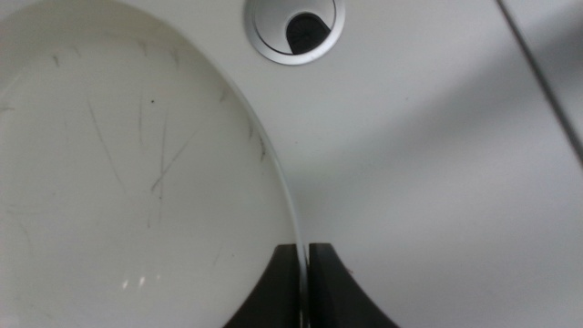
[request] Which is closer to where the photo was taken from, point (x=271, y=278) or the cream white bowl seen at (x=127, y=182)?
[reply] point (x=271, y=278)
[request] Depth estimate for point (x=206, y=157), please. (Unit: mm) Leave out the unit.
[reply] 138
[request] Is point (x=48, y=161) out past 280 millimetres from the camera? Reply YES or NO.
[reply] NO.
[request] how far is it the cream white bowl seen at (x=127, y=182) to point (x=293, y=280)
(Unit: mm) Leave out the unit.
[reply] 77
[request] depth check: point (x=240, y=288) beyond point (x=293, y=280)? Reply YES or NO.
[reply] YES.
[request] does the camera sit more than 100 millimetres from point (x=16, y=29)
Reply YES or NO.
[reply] YES.
